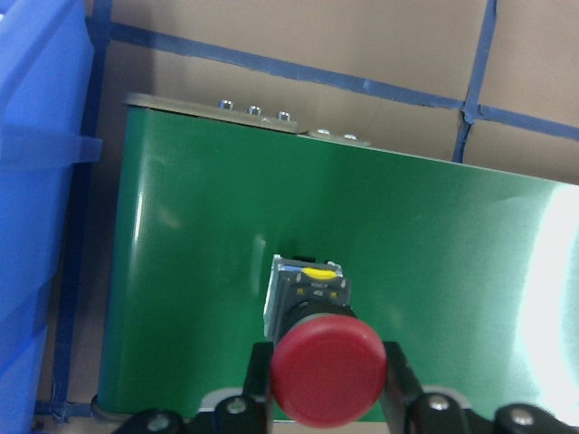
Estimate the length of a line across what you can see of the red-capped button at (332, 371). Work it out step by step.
Real span ~ 3.6 cm
Edge pixels: (271, 371), (385, 371)
Span in the image = 385 - 271 = 114 px
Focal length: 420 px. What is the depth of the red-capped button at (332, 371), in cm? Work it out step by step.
Distance from the camera = focal length * real span / span in the image = 420 * 3.6 / 114 = 13.3 cm
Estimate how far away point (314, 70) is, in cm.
27.2
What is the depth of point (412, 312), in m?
0.23
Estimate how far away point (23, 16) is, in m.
0.14
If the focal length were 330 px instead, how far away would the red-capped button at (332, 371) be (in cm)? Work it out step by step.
Distance from the camera = focal length * real span / span in the image = 330 * 3.6 / 114 = 10.4 cm
